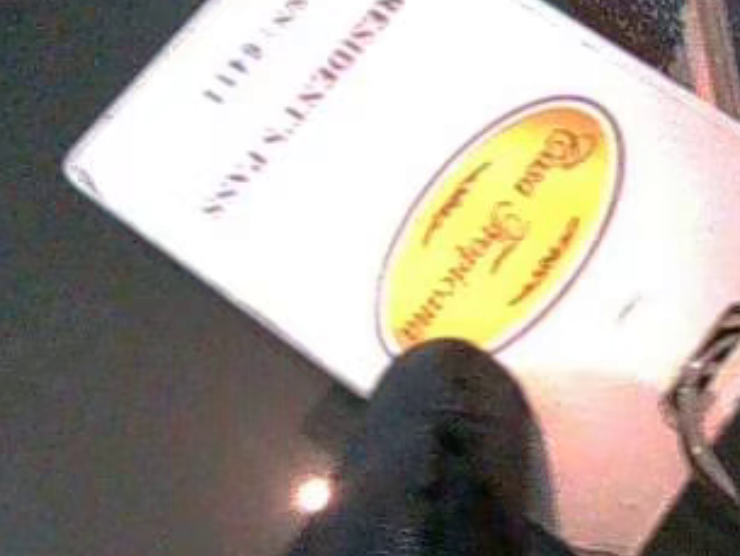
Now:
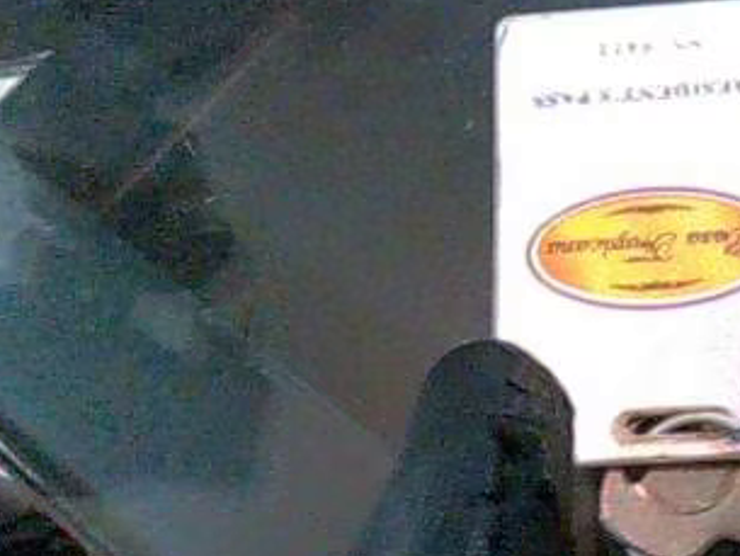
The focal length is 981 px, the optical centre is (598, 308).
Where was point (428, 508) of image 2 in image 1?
on the gripper
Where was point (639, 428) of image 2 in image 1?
moved
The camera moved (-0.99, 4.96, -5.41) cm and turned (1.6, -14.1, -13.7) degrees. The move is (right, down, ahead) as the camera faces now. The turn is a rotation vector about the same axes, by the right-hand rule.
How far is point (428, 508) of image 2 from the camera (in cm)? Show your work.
Match in image 1: it moves with the camera, so can't triangulate
Depth by eye: about 6.9 cm
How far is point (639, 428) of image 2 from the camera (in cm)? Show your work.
Match in image 1: it moved, so can't triangulate
Depth by eye: about 11.5 cm
